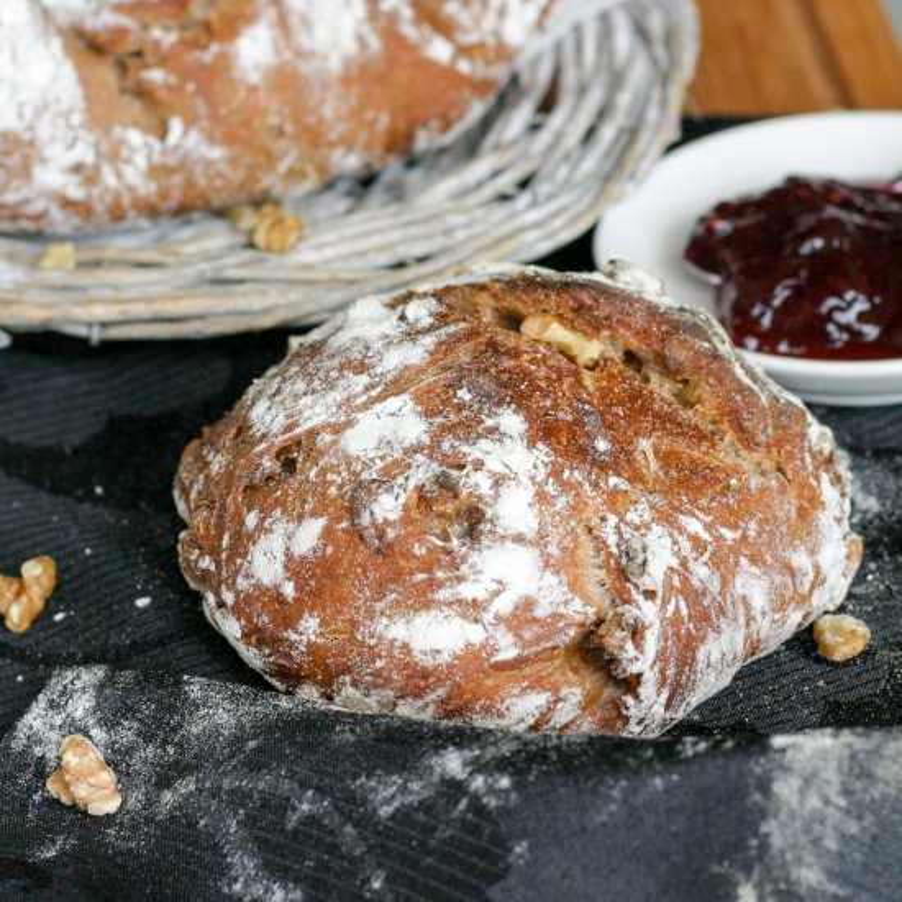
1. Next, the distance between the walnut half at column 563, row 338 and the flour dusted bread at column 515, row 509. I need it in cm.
5.9 cm
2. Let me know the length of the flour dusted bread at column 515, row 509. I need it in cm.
17.0 cm
